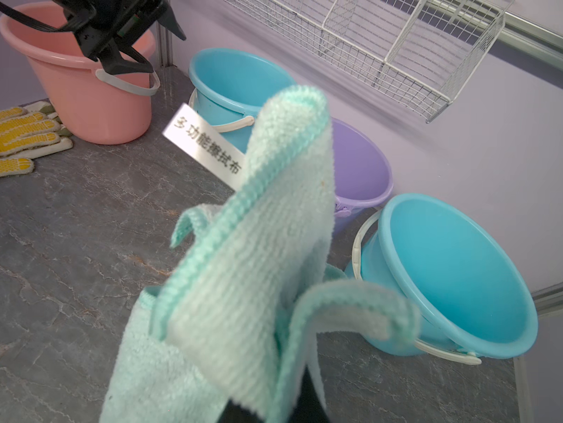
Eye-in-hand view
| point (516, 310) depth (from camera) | 326 mm |
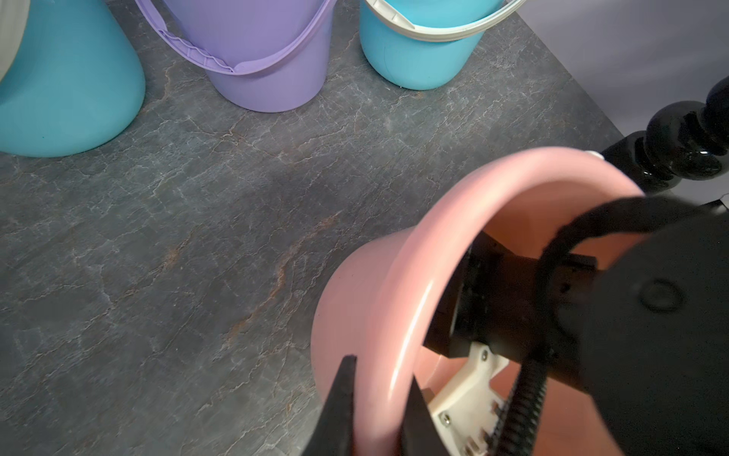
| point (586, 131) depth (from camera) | 435 mm |
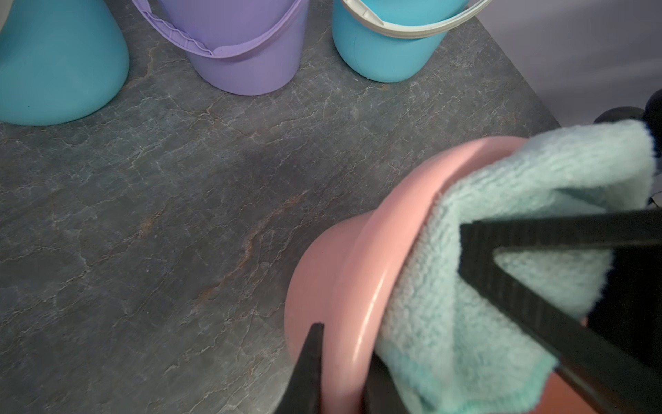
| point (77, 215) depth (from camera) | 250 mm |
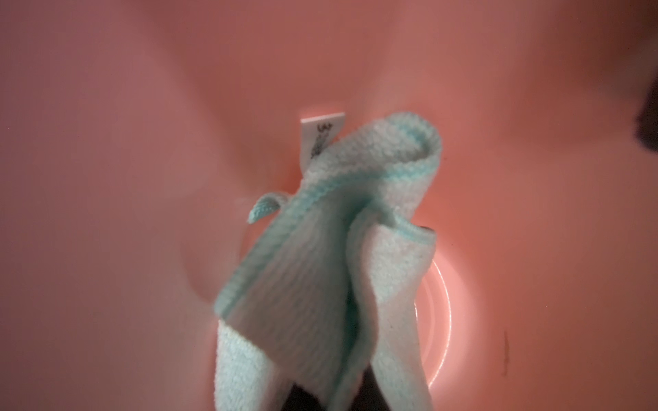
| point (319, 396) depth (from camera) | 61 mm |
